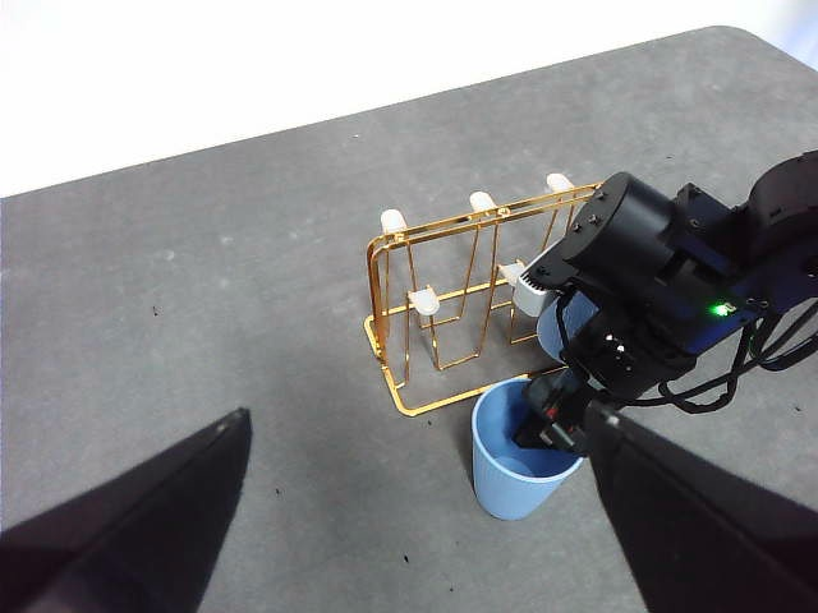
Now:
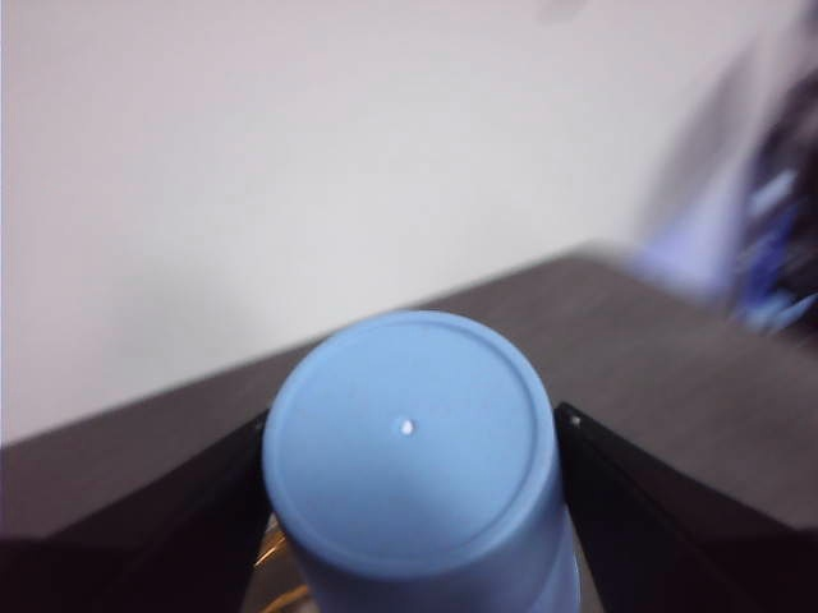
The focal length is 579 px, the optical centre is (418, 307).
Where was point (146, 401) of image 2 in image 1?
[267, 137]
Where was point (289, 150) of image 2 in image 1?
out of view
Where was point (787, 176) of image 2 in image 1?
out of view
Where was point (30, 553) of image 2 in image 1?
on the gripper
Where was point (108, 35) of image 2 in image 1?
out of view
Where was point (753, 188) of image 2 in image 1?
out of view
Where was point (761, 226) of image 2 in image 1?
out of view
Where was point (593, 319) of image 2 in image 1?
[729, 101]
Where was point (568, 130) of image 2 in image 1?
out of view
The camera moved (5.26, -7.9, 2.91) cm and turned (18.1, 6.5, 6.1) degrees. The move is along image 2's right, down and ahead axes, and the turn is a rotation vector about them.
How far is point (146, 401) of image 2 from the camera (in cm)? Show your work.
In image 1: (267, 137)
Lens distortion: small
Without the rotation = (267, 137) rotated by (-18.1, -6.5, -6.1) degrees = (193, 342)
Parallax in y = 342 - 401 = -59 px
Pixels from centre = 342 - 307 = 35 px
Depth = (focal length * move down - pixels from centre * move ahead) / parallax = (579 * (-7.9) - 35 * 2.91) / (-59) = (-4574.1 - 101.85) / (-59) = -4675.95 / (-59) = 79.3 cm
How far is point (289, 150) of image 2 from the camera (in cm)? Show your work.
In image 1: out of view, so can't triangulate
Depth ~ 74.6 cm
